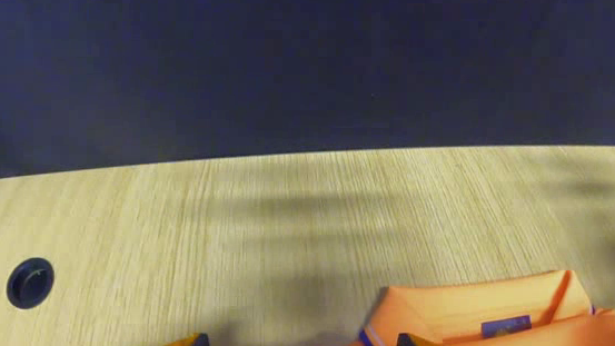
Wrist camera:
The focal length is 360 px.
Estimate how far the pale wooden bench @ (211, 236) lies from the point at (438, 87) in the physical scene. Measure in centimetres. 23.0 cm
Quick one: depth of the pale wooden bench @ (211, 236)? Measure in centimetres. 26.6 cm
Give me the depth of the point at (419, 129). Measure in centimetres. 31.7 cm
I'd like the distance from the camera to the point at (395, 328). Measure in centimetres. 19.0 cm
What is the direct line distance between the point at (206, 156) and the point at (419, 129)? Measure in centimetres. 20.4 cm
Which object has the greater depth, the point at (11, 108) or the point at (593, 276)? the point at (11, 108)
